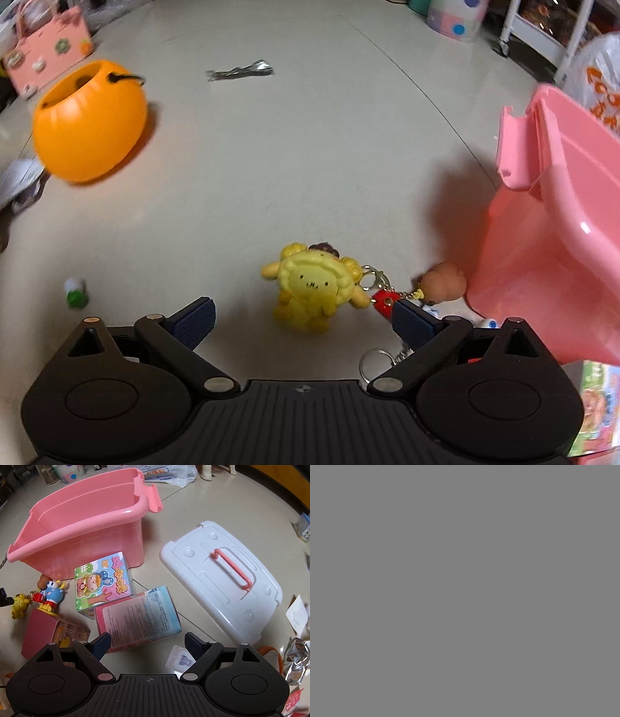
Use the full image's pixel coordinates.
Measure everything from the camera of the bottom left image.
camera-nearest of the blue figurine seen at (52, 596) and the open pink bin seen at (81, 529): The open pink bin.
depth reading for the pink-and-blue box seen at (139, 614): 0.19 meters.
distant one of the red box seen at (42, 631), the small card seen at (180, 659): The small card.
